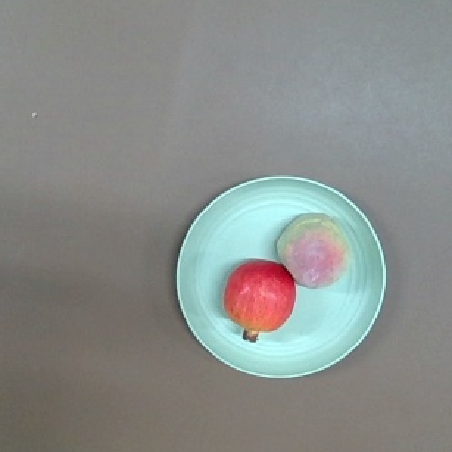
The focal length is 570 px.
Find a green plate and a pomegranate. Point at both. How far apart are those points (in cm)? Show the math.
Green plate: pixel (239, 228), depth ≈ 63.5 cm
Pomegranate: pixel (261, 287), depth ≈ 58.3 cm
Gap in the image plane ≈ 6.7 cm
Depth gap = 63.5 − 58.3 = 5.2 cm
Straight-line distance = √(gap in the image plane² + depth gap²) = √(6.7² + 5.2²) = 8.5 cm
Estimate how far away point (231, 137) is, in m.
0.62
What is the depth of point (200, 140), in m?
0.63
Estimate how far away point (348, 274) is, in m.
0.63
